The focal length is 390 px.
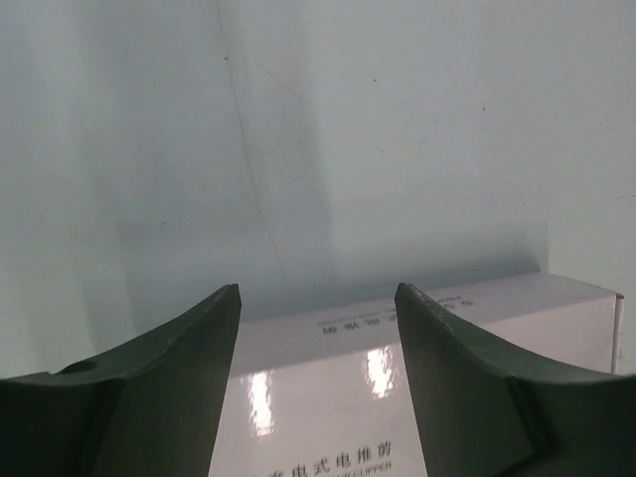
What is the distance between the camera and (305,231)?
233 mm

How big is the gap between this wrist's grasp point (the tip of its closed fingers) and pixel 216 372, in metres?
0.050

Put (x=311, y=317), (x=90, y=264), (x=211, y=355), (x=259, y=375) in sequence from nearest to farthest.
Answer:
(x=211, y=355) < (x=259, y=375) < (x=90, y=264) < (x=311, y=317)

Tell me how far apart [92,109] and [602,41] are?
12.77 inches

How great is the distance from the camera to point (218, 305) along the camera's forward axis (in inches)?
4.75

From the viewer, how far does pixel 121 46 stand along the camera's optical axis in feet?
0.635

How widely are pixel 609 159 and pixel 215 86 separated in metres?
0.282

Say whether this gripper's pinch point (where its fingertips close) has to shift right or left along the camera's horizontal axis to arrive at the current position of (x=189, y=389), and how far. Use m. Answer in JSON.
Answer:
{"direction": "left", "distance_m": 0.029}

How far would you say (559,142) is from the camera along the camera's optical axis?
0.272 metres

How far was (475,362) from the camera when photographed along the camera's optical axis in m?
0.074

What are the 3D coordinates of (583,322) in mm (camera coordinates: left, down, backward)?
(-157, 55, -227)

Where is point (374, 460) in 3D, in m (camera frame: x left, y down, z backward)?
(-0.030, 0.124, -0.206)

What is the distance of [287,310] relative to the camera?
0.780ft

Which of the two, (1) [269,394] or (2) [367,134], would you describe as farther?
(2) [367,134]

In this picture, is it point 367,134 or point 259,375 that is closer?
point 259,375

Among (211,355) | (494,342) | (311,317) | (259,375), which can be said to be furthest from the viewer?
(311,317)

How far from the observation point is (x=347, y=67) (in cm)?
22.5

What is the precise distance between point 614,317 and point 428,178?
0.141m

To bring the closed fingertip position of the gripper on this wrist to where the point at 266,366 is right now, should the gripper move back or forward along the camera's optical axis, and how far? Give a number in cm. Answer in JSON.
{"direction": "forward", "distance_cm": 3.6}

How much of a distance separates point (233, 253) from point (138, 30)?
0.401ft

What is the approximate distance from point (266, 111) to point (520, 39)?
17.2cm

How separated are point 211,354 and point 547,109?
0.269 meters

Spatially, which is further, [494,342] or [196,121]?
[196,121]

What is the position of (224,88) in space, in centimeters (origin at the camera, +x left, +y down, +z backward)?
(5.0, -7.5, -20.9)

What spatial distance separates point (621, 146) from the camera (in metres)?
0.288

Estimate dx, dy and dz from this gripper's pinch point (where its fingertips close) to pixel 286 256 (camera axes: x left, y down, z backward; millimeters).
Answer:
(17, -3, -83)

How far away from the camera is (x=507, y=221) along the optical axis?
0.271 meters
